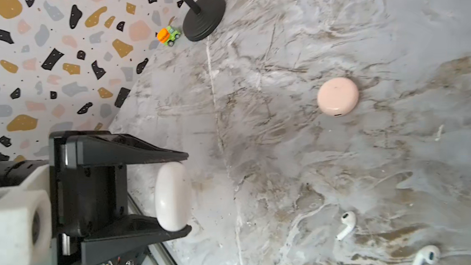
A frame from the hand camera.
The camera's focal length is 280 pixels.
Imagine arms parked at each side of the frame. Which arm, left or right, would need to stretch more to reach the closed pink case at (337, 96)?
Left
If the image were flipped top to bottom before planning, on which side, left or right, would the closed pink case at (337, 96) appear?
Right
